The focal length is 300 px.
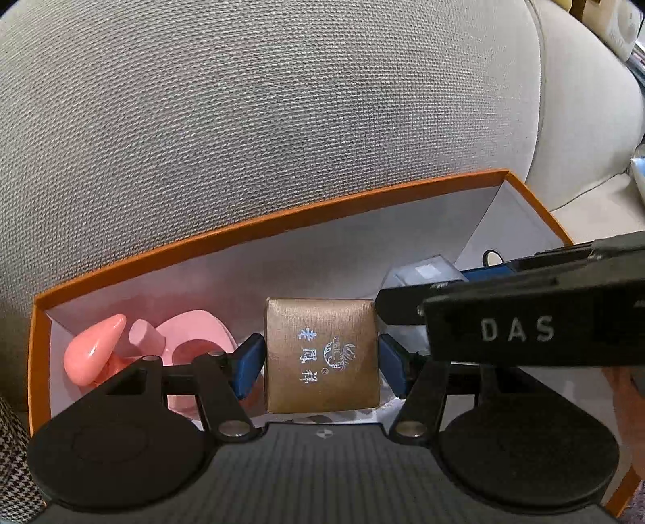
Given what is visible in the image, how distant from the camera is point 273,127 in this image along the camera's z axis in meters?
0.13

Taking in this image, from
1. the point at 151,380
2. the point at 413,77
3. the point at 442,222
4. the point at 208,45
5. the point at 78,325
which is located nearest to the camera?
the point at 151,380

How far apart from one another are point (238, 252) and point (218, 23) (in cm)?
10.5

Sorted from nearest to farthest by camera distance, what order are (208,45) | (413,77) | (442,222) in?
(208,45)
(413,77)
(442,222)

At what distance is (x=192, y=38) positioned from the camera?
0.09m

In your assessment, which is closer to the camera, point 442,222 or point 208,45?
point 208,45

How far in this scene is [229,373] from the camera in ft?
0.31

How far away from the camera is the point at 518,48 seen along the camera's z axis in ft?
0.48

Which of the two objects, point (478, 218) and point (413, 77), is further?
point (478, 218)

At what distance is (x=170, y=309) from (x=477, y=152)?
22.0 cm

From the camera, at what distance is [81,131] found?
87 mm

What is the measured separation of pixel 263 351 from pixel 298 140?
0.10 m

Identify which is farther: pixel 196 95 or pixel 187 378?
pixel 196 95

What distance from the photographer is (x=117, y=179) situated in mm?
107

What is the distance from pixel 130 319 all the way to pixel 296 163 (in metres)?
0.12

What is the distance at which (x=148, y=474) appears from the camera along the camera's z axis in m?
0.04

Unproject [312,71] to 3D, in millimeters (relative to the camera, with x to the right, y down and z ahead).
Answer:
(-5, -92, 117)

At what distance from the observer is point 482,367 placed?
82 millimetres

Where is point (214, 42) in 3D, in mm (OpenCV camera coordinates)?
(-46, -96, 94)

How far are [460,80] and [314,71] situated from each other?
0.10 metres

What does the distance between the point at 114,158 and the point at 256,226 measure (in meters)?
0.07

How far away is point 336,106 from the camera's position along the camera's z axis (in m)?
0.13

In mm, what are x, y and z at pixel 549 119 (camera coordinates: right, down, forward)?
(217, -145, 200)
